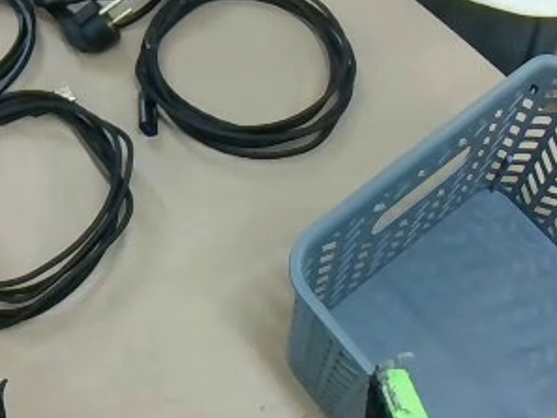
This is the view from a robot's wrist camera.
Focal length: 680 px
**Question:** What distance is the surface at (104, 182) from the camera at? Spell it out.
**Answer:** forty-five centimetres

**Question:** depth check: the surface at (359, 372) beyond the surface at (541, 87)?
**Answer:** no

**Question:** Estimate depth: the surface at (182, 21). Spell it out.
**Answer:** fifty-three centimetres

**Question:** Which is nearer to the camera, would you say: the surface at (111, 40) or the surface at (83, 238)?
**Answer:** the surface at (83, 238)

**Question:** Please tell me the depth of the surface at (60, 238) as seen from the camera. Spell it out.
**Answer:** forty-three centimetres

